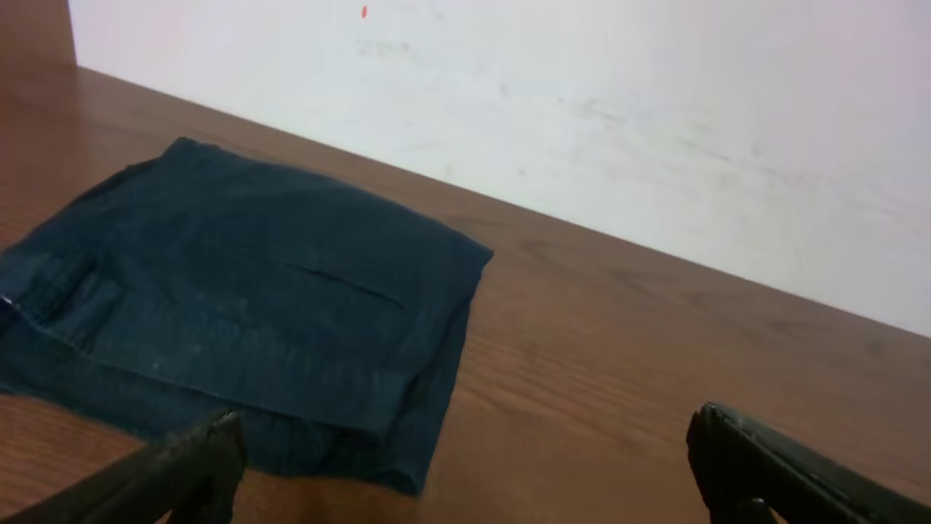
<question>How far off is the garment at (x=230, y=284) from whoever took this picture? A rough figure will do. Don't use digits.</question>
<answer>two hundred eighty millimetres</answer>
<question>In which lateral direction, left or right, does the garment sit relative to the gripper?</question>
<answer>left</answer>
